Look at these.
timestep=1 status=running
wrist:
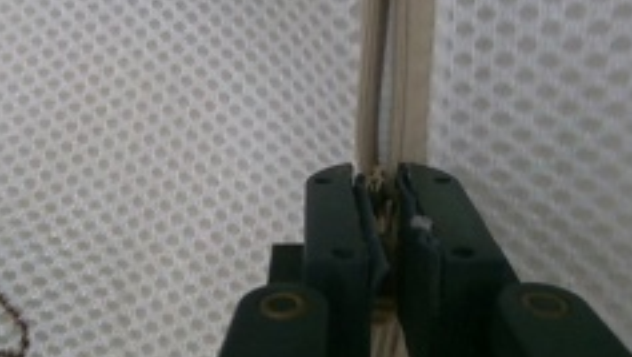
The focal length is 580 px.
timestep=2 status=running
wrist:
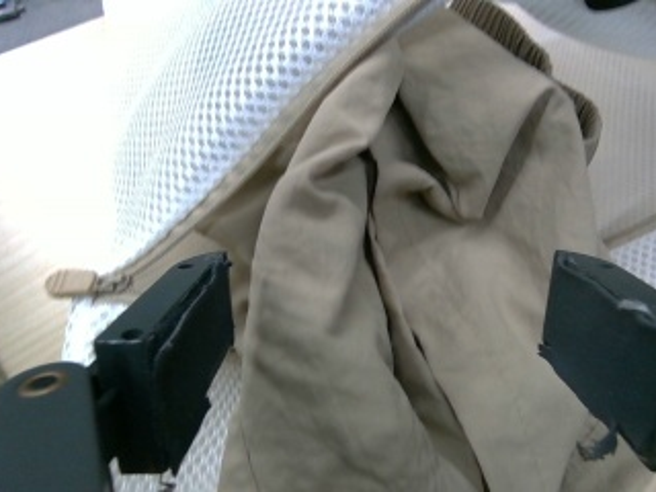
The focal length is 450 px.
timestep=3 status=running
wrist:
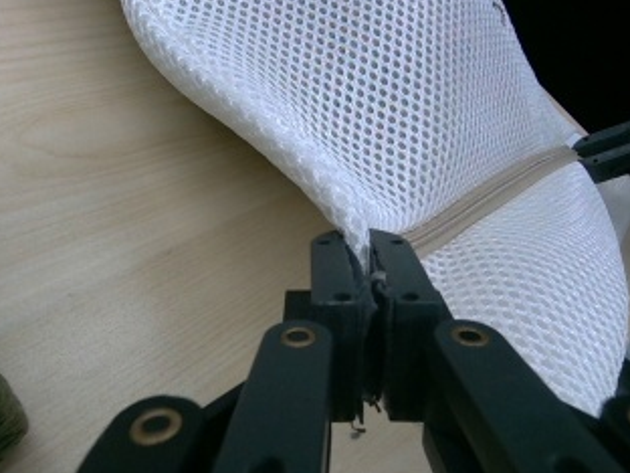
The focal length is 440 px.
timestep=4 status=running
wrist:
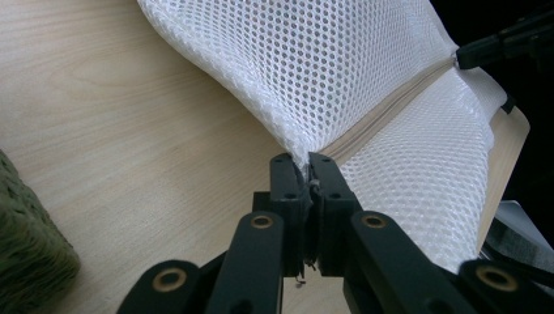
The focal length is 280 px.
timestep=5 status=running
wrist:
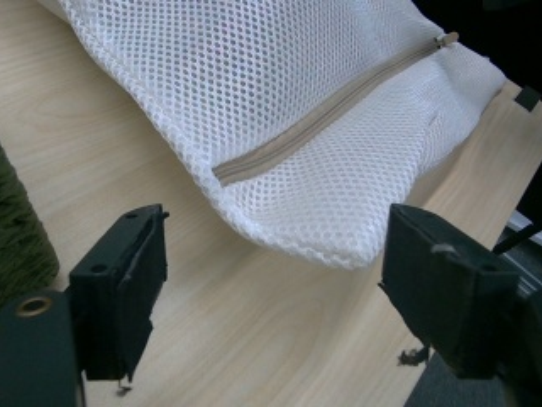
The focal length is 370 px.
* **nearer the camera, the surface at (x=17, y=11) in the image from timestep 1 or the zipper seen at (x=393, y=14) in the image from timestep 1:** the zipper seen at (x=393, y=14) in the image from timestep 1
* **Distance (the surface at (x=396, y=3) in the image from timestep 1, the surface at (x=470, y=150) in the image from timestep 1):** 1.2 in
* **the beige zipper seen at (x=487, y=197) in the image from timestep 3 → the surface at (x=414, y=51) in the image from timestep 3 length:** 3.3 in
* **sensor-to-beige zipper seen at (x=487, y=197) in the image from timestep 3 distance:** 9.0 in
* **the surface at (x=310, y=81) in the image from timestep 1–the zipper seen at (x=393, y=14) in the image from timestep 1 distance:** 0.8 in
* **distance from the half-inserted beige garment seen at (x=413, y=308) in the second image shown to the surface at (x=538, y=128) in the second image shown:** 4.0 in
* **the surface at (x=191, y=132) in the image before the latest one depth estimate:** 6.8 in
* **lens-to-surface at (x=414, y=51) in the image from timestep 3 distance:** 8.3 in
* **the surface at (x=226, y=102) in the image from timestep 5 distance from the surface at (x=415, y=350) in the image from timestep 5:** 6.7 in
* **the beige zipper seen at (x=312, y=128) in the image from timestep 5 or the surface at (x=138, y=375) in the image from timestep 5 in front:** the surface at (x=138, y=375) in the image from timestep 5
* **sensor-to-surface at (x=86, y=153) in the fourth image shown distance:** 5.7 in
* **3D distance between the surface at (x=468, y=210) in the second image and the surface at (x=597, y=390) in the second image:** 5.3 in
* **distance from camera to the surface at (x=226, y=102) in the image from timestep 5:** 8.2 in
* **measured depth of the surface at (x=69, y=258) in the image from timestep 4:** 4.0 in
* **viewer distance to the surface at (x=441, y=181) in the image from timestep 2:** 8.1 in
